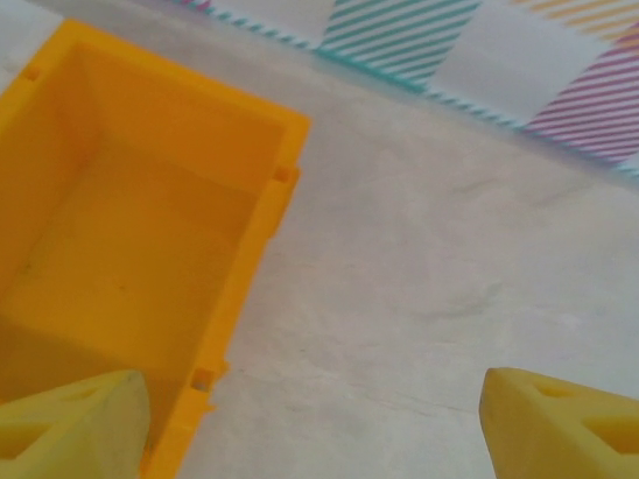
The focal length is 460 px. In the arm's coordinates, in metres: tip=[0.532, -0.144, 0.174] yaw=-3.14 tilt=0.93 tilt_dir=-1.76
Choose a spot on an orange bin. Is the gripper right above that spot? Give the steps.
Orange bin: at (109, 267)
Where the gripper would land: (237, 420)
Offset right in the image: about -0.072 m
Offset up in the image: about 0.073 m
Image right, in the arm's axes = (cos(yaw), sin(yaw)) = (cos(-3.14), sin(-3.14)) = (-1.000, -0.002)
Image up, in the arm's axes = (-sin(yaw), cos(yaw)) = (0.002, -1.000)
Move = offset right * image right + offset up * image up = -0.072 * (-1.000, -0.002) + 0.073 * (0.002, -1.000) = (0.072, -0.073) m
New position = tip + move = (0.532, -0.144) + (0.072, -0.073) = (0.604, -0.217) m
Distance to move = sqrt(0.072^2 + (-0.073)^2) = 0.103 m
Lined up (within 0.02 m)? 0.103 >= 0.02, so no
